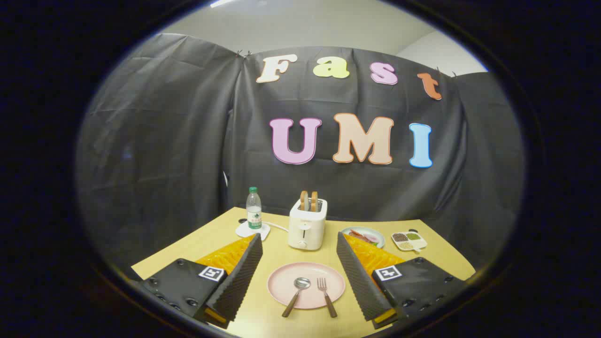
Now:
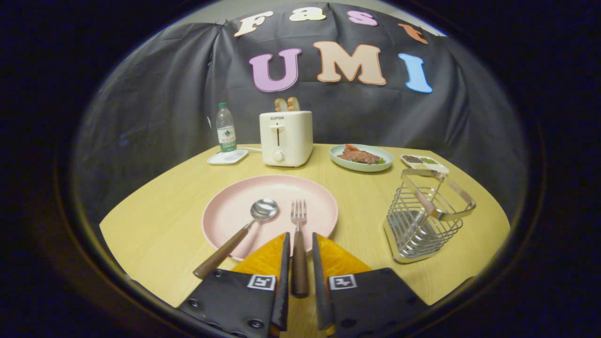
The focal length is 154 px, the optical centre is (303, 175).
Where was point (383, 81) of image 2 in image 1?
[389, 160]
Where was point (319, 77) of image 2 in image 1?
[334, 157]
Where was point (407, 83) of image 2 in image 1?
[411, 160]
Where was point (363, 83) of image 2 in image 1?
[372, 164]
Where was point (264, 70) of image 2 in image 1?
[284, 138]
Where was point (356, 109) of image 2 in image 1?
[361, 188]
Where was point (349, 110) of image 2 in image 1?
[355, 188]
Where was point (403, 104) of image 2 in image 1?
[402, 181]
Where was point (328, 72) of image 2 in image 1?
[343, 152]
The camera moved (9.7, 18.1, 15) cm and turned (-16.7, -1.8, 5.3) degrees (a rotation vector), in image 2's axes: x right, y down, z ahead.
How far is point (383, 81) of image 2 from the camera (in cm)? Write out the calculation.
In image 1: (389, 160)
Lens distortion: too large to triangulate
Estimated depth: about 55.6 cm
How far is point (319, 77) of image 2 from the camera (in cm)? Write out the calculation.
In image 1: (334, 157)
Lens distortion: too large to triangulate
Estimated depth: about 61.3 cm
